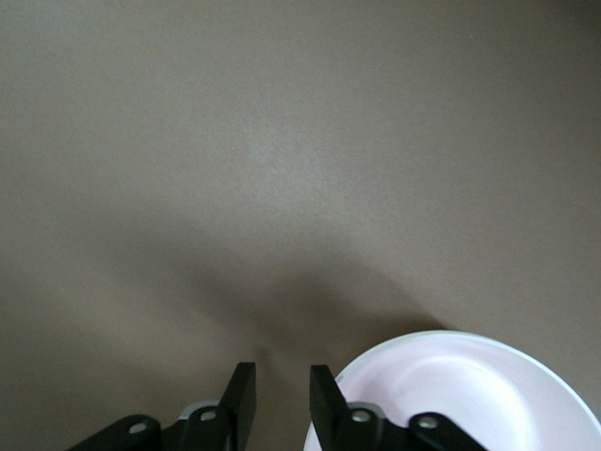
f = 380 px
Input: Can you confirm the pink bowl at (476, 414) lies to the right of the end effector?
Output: yes
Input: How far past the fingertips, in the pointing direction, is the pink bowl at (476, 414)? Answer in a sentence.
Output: The approach depth from the fingertips to the pink bowl at (476, 414) is about 1.0 inches.
